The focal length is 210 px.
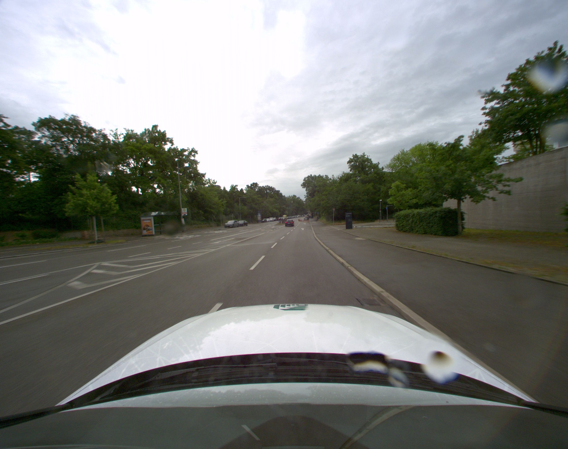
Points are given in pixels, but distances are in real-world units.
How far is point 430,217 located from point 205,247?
15.0m

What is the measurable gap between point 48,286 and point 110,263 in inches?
132

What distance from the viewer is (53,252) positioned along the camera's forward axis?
1240 cm

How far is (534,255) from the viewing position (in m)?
6.46

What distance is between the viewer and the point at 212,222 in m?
50.0

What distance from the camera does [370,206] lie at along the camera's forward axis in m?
43.5

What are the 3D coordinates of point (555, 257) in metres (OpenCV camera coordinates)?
(7.60, 0.95, 6.03)

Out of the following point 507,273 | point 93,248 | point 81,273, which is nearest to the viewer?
point 507,273

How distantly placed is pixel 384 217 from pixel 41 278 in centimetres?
4994

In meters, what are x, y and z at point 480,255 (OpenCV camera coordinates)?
(6.25, 1.02, 6.92)

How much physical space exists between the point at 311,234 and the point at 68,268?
19274 millimetres

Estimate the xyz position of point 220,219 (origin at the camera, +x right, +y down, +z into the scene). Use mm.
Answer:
(-16993, -1009, 53803)

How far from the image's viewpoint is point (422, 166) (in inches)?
545

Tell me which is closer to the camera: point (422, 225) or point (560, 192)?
point (560, 192)

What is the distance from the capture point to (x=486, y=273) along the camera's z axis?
16.4 feet

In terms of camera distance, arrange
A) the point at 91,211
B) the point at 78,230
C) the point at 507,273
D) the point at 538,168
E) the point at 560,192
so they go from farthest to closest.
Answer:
the point at 78,230, the point at 91,211, the point at 538,168, the point at 560,192, the point at 507,273

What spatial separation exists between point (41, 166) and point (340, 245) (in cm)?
3397

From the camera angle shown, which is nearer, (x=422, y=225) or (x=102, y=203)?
(x=422, y=225)

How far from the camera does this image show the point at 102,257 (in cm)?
997

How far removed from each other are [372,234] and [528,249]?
10709 millimetres

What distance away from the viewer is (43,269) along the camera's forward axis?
760 centimetres

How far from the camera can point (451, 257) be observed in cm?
690

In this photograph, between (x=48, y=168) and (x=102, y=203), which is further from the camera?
(x=48, y=168)
